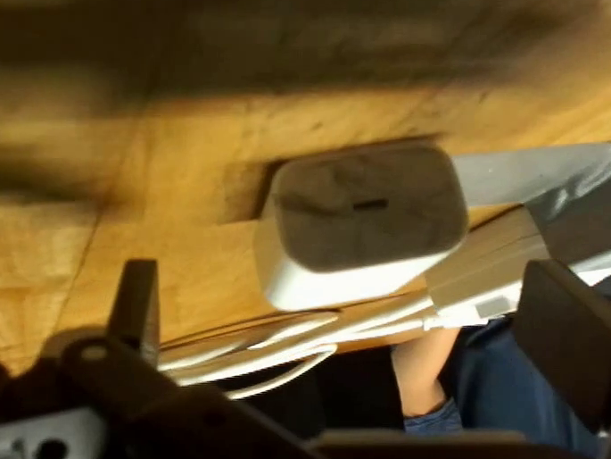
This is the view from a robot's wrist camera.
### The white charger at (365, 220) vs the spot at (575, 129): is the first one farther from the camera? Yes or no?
No.

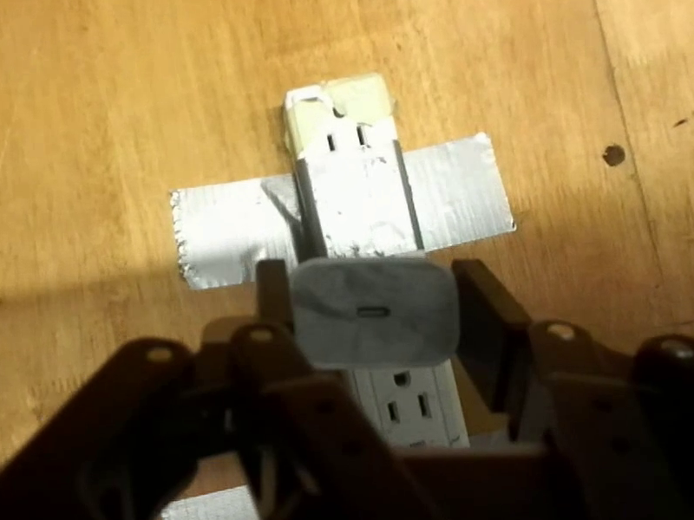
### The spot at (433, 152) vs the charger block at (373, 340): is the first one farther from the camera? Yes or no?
Yes.

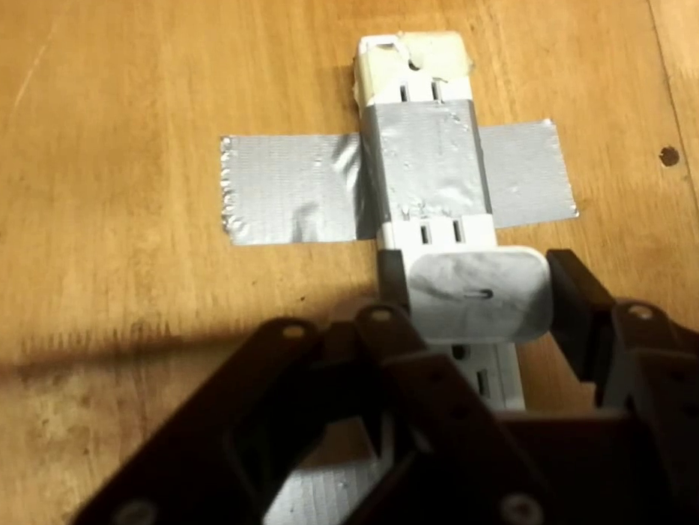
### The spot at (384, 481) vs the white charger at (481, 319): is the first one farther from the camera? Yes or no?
No.

